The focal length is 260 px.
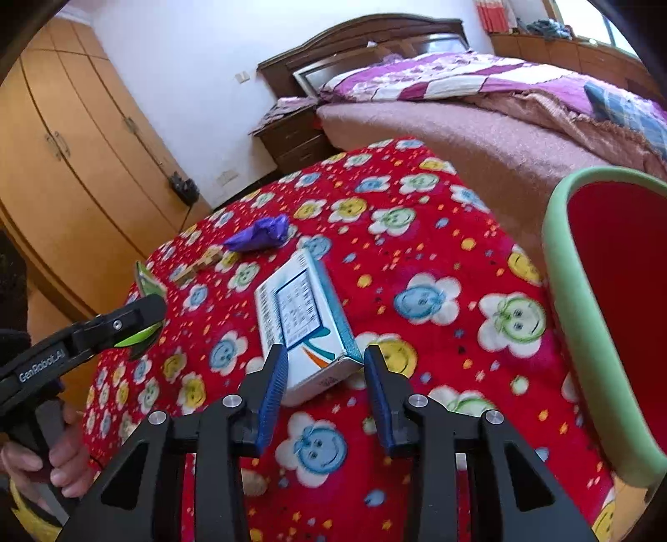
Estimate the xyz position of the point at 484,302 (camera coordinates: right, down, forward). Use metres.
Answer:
(0.082, 0.009, 0.117)

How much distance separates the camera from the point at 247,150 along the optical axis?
1.734 m

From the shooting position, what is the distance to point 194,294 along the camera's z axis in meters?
0.265

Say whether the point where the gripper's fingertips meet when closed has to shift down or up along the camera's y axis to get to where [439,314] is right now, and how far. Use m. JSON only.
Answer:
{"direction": "up", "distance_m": 0.021}

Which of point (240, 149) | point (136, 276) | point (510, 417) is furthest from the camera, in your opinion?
point (240, 149)

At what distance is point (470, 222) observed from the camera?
157 mm

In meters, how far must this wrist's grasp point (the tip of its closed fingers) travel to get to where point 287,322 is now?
0.029

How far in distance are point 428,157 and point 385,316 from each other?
8.13 inches

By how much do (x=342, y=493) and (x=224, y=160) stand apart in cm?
211.1

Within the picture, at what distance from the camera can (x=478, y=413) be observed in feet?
0.292

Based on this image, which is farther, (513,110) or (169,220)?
(169,220)

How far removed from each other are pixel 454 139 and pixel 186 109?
6.103ft

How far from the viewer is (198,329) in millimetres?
216

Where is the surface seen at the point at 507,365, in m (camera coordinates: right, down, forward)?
(0.083, 0.037, 0.094)

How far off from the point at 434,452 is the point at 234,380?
142 millimetres

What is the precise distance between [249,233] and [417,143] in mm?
239

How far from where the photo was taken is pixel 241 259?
265 millimetres

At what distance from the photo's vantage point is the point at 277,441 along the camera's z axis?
120 mm

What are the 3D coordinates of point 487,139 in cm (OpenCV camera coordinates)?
(37.1, -33.8, 44.4)

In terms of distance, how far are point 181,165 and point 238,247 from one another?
6.357 ft

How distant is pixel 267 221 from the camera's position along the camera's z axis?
231 mm

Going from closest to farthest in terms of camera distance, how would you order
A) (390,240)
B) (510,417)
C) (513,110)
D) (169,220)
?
(510,417) < (390,240) < (513,110) < (169,220)

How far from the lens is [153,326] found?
5.43 inches

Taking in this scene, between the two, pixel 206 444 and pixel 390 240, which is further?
pixel 390 240

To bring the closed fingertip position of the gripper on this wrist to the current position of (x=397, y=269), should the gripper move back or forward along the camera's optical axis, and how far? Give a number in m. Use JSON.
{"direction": "forward", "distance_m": 0.032}

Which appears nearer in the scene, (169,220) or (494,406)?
(494,406)

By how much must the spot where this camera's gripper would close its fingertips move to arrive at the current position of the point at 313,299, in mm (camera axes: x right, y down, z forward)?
(-9, -29, 7)
